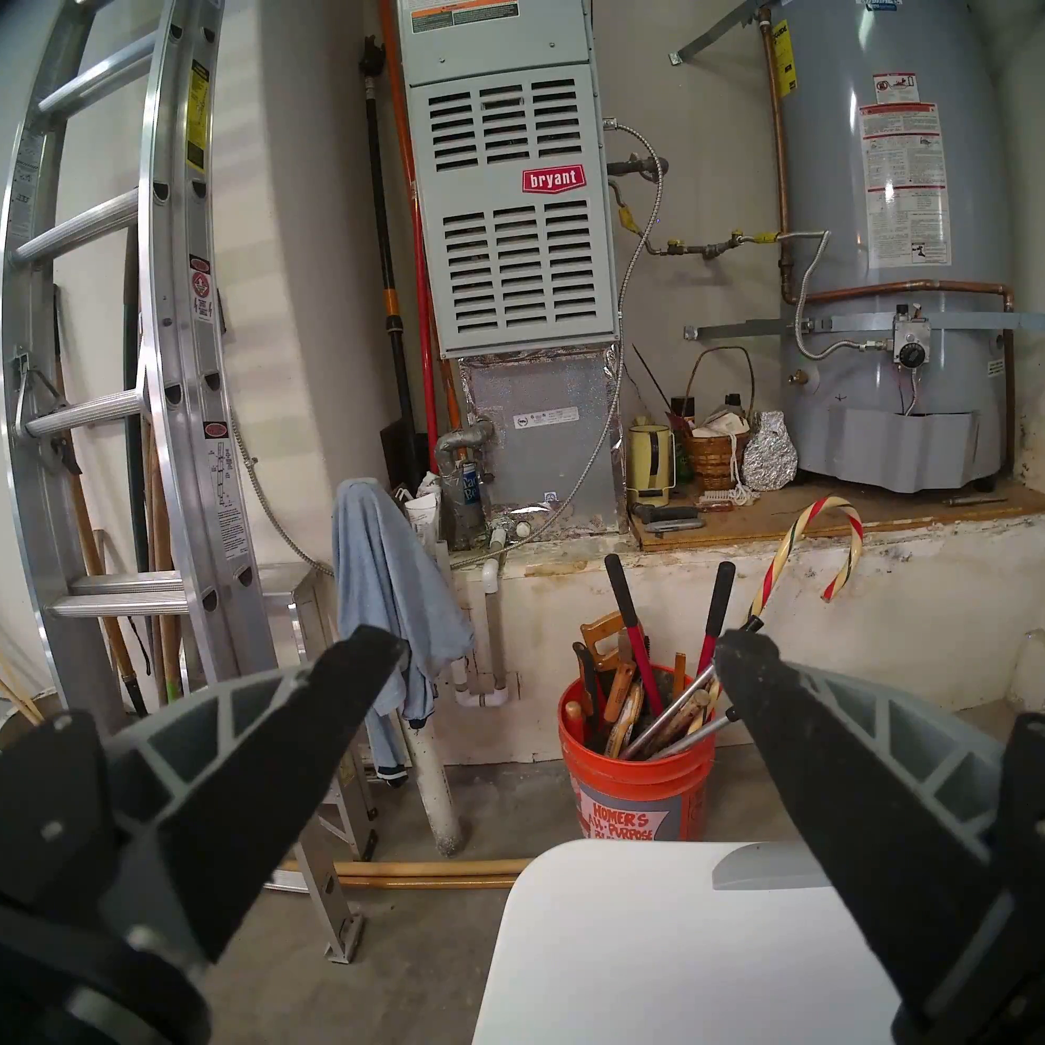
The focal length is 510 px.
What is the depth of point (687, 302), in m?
1.62
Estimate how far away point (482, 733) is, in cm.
127.9
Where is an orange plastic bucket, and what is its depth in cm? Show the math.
Location: (627, 800)
Opposite edges: (563, 757), (712, 765)
Span in the image = √((712 − 563)² + (765 − 757)²) = 149 px
Real span ≈ 27.9 cm
Distance from the camera = focal length × real span / span in the image = 510 × 27.9 / 149 = 95.5 cm
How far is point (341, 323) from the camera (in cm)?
115.7
